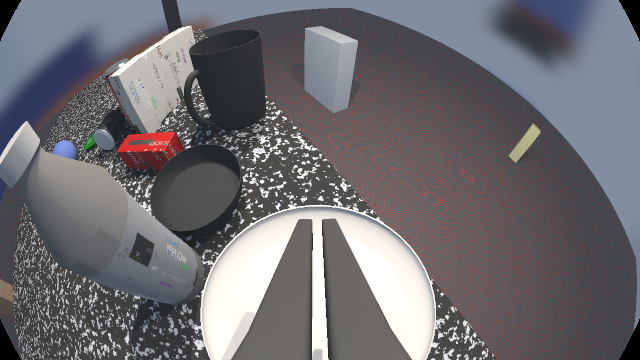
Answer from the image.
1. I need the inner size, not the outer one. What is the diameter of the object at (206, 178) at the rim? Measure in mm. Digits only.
116
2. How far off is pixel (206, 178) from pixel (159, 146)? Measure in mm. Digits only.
82
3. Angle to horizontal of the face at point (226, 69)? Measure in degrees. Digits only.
89
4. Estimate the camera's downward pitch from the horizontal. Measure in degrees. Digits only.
54
